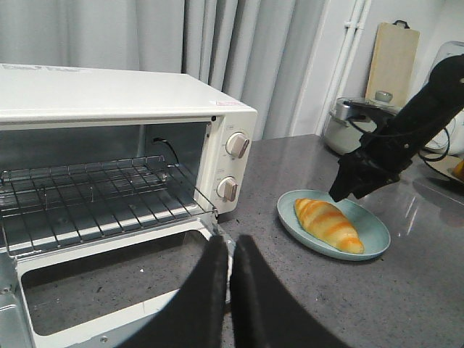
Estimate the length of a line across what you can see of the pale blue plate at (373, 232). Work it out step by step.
Actual size ≈ 19.6 cm
Opposite edges: (278, 208), (389, 244)
Size in the image = √((389 − 278)² + (244 − 208)²) = 117 px
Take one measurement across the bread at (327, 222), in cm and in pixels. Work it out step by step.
Actual size ≈ 13.1 cm
Opposite edges: (294, 204), (361, 241)
Size in the image = √((361 − 294)² + (241 − 204)²) = 77 px
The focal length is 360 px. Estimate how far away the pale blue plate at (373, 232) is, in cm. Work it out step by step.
Distance from the camera = focal length × actual size / size in the image = 360 × 19.6 / 117 = 60.3 cm
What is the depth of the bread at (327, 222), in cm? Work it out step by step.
Distance from the camera = focal length × actual size / size in the image = 360 × 13.1 / 77 = 61.2 cm
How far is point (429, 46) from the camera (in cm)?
129.8
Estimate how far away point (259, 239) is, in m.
0.583
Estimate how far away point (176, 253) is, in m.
0.505
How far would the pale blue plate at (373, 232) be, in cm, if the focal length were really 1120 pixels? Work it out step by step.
Distance from the camera = focal length × actual size / size in the image = 1120 × 19.6 / 117 = 187.6 cm
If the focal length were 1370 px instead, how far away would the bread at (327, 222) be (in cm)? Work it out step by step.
Distance from the camera = focal length × actual size / size in the image = 1370 × 13.1 / 77 = 233.1 cm
